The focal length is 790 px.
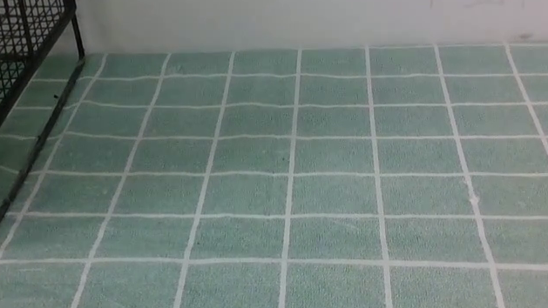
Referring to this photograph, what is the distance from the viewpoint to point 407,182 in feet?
1.42

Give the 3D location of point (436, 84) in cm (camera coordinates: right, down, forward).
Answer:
(10.6, -4.5, 52.6)

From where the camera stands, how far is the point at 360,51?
1.879ft

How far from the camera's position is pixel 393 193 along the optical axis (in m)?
0.42

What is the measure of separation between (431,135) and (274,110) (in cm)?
9.9

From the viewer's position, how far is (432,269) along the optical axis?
1.221 feet

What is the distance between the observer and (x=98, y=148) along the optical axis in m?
0.47

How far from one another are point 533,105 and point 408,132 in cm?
8.3

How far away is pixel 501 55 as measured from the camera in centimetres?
55.9

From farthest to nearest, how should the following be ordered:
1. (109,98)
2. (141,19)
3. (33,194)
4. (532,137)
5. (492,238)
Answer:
(141,19), (109,98), (532,137), (33,194), (492,238)

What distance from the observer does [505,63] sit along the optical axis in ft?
1.80

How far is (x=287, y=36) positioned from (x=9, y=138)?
0.21 meters

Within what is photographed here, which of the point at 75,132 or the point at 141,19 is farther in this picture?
the point at 141,19

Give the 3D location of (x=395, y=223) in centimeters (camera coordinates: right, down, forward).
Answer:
(6.1, 3.5, 40.2)

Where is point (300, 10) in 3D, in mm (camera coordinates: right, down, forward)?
(18, -102, 568)

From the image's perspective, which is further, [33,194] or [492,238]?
[33,194]

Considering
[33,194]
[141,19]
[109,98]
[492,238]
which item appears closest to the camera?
[492,238]

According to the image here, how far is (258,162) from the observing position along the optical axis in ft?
1.49

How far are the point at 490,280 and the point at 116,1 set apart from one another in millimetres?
338

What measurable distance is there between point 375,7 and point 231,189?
205 millimetres

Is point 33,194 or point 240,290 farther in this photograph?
point 33,194

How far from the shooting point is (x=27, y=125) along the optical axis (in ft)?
1.61

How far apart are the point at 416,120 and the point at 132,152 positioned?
0.17 metres
